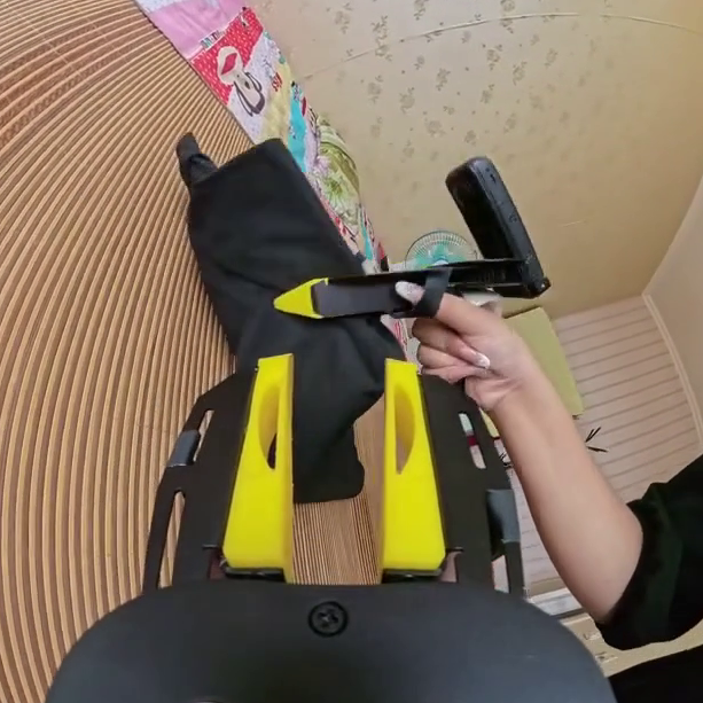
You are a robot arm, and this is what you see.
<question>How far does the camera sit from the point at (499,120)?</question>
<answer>about 137 centimetres</answer>
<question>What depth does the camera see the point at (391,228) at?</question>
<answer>about 202 centimetres</answer>
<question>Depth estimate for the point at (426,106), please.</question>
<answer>about 131 centimetres</answer>
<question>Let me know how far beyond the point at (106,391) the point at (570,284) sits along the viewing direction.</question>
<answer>about 245 centimetres</answer>
